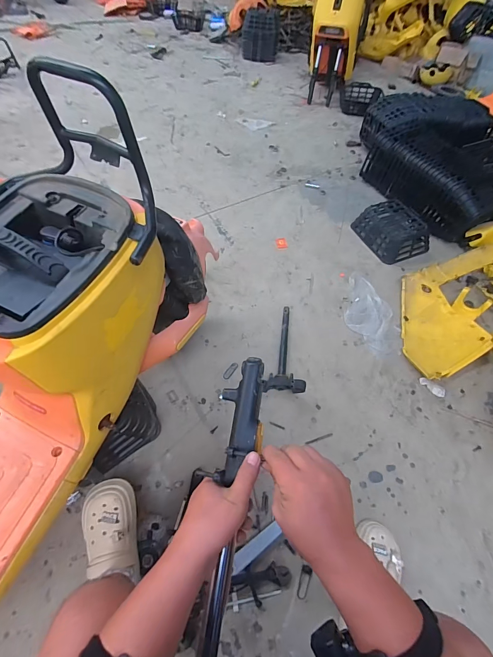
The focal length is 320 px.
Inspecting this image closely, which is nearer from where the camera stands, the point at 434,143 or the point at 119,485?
the point at 119,485

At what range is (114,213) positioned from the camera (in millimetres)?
559

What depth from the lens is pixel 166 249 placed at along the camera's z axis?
0.691 metres

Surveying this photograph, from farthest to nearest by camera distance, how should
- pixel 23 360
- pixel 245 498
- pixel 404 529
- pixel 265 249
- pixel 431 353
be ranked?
1. pixel 265 249
2. pixel 431 353
3. pixel 404 529
4. pixel 23 360
5. pixel 245 498

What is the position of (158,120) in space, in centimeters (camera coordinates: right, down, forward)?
(-57.7, -136.9, 213.6)

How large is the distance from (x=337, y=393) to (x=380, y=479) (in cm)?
27.8

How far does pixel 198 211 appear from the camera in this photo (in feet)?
5.292

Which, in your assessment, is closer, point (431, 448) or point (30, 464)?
point (30, 464)

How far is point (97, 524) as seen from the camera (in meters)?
0.726

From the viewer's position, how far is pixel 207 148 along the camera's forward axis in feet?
6.536

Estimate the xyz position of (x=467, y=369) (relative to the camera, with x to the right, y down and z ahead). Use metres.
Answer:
(0.777, 0.145, 1.137)

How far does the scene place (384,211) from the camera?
4.966ft

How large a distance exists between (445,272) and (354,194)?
0.694 meters

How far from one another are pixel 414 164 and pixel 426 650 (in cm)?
174.0

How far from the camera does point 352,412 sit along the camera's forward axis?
1.051m

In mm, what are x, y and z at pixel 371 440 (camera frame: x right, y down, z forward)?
(390, 350, 1009)

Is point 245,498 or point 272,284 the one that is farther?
point 272,284

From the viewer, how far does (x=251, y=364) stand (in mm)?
465

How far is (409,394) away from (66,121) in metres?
2.662

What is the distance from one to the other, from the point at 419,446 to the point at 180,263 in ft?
2.955

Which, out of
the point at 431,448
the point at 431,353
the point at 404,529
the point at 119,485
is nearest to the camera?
the point at 119,485

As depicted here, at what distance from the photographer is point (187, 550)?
1.116 feet

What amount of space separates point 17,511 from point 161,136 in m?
2.111
